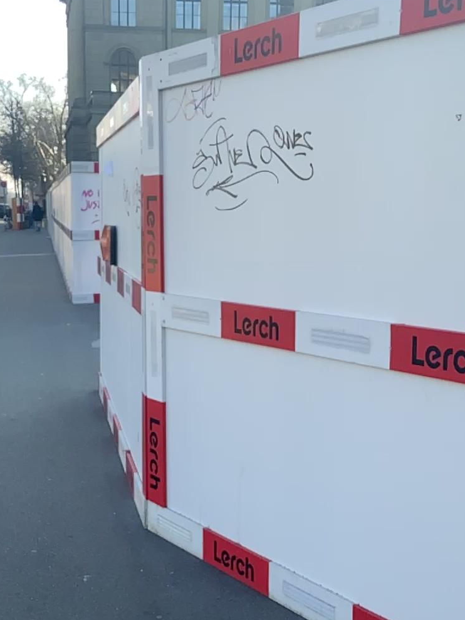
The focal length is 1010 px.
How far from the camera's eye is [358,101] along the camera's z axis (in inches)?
128

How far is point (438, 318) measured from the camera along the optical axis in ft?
9.98

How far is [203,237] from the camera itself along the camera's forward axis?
161 inches

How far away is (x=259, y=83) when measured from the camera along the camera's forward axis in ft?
12.3

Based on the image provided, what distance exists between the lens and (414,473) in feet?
10.3

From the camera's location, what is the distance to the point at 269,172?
371 centimetres

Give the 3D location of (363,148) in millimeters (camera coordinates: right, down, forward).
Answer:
(411, -506, 3256)

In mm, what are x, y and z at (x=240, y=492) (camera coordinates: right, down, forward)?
(35, 731, 4007)

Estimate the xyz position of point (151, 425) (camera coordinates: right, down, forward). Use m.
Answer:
(-0.37, 0.53, 4.54)

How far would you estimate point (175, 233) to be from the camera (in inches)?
168

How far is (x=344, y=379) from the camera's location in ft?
11.2

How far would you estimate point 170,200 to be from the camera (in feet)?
14.0

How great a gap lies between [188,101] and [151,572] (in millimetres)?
1915
